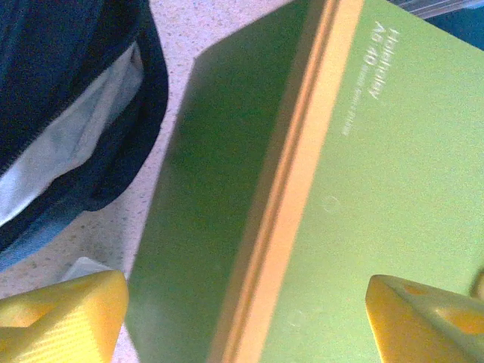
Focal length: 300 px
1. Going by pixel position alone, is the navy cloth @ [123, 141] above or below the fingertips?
above
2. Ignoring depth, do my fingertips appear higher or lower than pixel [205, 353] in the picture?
higher
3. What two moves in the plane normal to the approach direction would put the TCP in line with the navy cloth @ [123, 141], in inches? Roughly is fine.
3 left; 0 up
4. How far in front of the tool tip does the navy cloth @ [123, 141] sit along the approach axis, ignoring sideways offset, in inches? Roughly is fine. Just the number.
4
